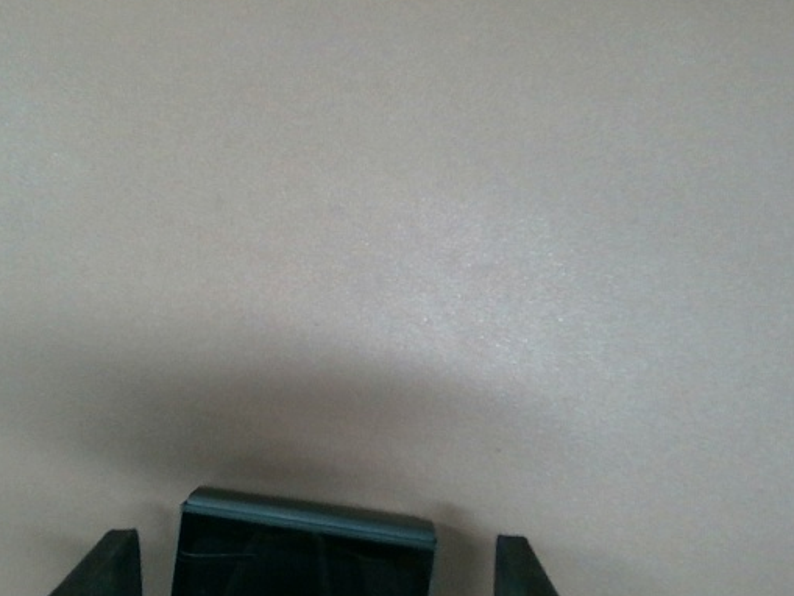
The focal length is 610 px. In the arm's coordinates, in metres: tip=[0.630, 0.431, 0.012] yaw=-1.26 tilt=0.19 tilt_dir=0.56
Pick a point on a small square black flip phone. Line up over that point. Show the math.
Small square black flip phone: pixel (304, 585)
Where the gripper would land: (324, 545)
Gap right in the image ≈ -0.006 m
Gap up in the image ≈ -0.011 m
Image right, in the arm's axes = (cos(yaw), sin(yaw)) = (cos(-1.26), sin(-1.26)) = (0.306, -0.952)
Image up, in the arm's axes = (-sin(yaw), cos(yaw)) = (0.952, 0.306)
Move = gap right × image right + gap up × image up = -0.006 × (0.306, -0.952) + (-0.011) × (0.952, 0.306) = (-0.012, 0.002) m
Target = tip + move = (0.630, 0.431) + (-0.012, 0.002) = (0.618, 0.433) m
Length of the move = √((-0.012)² + 0.002²) = 0.012 m
Lined up before the move (within 0.02 m)? 0.012 < 0.02, so yes
